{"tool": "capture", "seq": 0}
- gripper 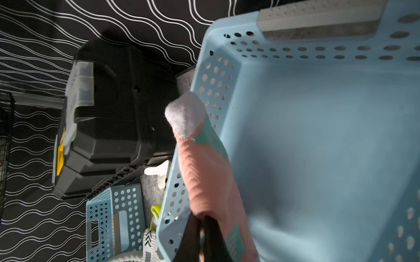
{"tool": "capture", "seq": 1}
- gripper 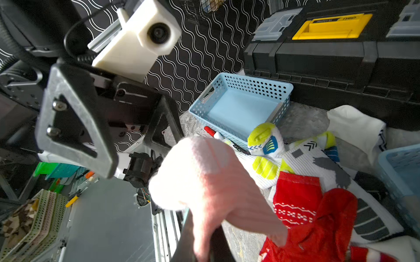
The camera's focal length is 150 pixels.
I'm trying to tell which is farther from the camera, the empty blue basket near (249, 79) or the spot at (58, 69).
empty blue basket near (249, 79)
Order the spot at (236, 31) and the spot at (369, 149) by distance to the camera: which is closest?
spot at (369, 149)
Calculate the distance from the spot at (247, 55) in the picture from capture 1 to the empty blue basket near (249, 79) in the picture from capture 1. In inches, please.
3.1
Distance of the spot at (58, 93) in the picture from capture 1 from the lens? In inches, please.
4.1
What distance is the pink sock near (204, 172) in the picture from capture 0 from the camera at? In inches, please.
3.6
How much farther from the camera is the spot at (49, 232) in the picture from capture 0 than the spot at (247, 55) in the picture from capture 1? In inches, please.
3.5
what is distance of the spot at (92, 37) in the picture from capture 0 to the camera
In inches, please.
10.6
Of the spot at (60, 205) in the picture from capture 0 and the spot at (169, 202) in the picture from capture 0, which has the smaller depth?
spot at (169, 202) in the picture from capture 0
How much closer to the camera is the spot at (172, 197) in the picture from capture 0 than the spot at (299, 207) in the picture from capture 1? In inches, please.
2.3
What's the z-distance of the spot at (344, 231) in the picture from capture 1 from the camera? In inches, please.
9.2
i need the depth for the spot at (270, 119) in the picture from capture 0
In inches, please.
7.8
